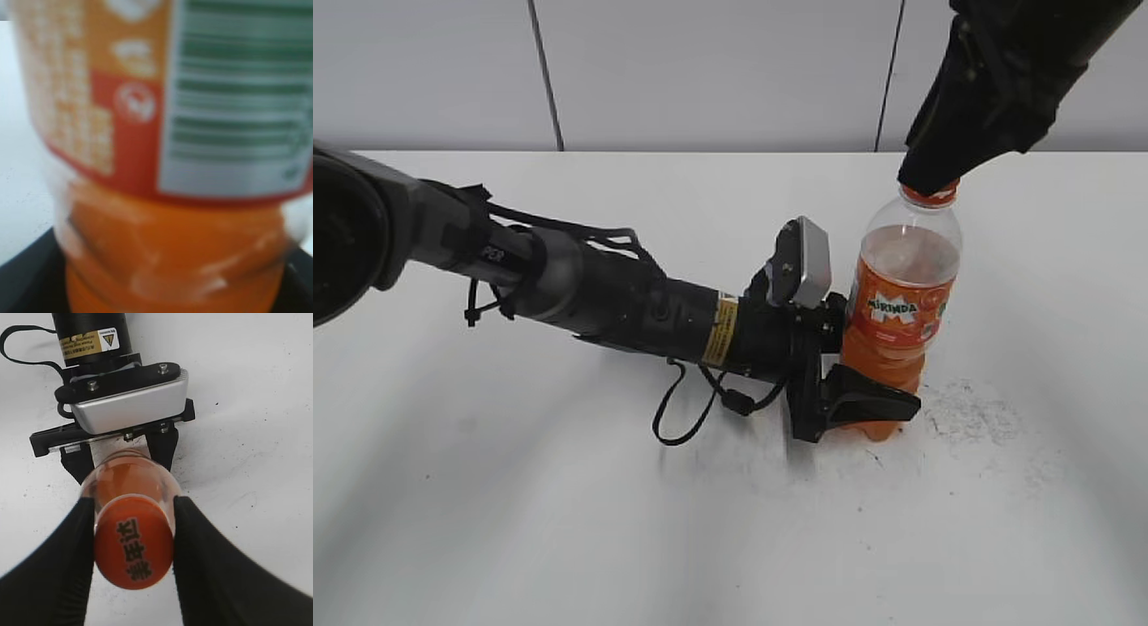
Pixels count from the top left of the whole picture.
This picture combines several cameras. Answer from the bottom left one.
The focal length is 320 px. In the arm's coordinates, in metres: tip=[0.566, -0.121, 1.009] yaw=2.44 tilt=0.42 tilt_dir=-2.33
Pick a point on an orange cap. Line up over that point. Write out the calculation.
Orange cap: pixel (133, 541)
Spot straight below the gripper: (135, 525)
Error right in the image ~ -0.002 m
Error up in the image ~ -0.001 m
Image right, in the arm's axes = (cos(yaw), sin(yaw)) = (cos(2.44), sin(2.44)) = (-0.764, 0.645)
Image up, in the arm's axes = (-sin(yaw), cos(yaw)) = (-0.645, -0.764)
Move = error right * image right + error up * image up = -0.002 * (-0.764, 0.645) + (-0.001) * (-0.645, -0.764) = (0.002, -0.001) m
Goal = tip + move = (0.566, -0.121) + (0.002, -0.001) = (0.568, -0.122) m
Distance to move = sqrt(0.002**2 + (-0.001)**2) = 0.002 m
Lined up already (within 0.02 m)? 0.002 < 0.02, so yes
